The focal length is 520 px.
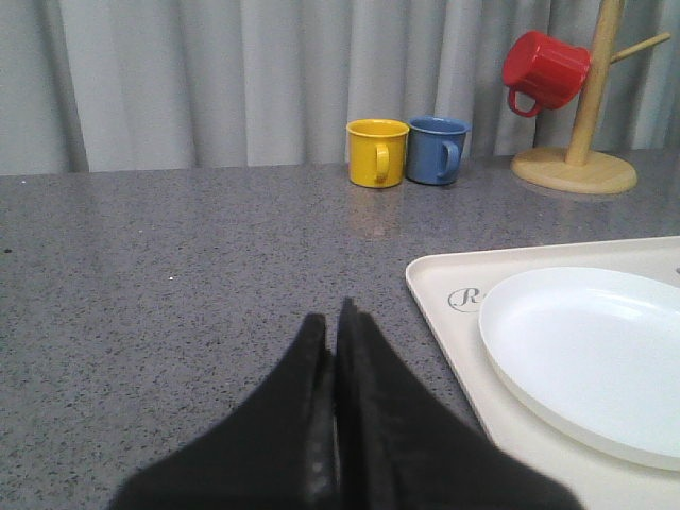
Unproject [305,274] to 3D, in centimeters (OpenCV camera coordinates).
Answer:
(-3.1, 3.7, 44.7)

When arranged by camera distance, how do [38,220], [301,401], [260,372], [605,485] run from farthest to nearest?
[38,220] → [260,372] → [605,485] → [301,401]

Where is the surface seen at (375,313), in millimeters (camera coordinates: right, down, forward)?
(26, 63, 397)

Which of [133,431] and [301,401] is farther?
[133,431]

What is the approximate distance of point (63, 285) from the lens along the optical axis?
0.428 m

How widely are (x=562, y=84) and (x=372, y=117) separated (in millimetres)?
234

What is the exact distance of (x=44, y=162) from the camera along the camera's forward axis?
660 millimetres

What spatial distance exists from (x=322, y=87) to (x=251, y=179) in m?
0.155

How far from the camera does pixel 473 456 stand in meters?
0.065

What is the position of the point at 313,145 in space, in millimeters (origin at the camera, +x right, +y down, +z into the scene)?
(-37, -119, 718)

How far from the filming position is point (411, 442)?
0.223 feet

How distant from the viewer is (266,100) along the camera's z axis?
2.196 feet

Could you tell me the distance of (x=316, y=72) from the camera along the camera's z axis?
68.0cm

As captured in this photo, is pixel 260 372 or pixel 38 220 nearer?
pixel 260 372

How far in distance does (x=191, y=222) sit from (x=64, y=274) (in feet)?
0.438

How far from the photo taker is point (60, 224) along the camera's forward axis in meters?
0.532

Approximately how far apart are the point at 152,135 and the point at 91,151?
0.258 ft

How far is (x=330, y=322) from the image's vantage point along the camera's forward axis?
387 millimetres

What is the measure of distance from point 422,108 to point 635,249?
0.339 m

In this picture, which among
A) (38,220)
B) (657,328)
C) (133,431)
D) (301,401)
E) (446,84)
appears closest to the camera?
(301,401)

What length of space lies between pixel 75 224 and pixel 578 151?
59.6 cm

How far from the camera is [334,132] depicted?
0.714 metres

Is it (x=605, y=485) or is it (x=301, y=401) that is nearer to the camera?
(x=301, y=401)
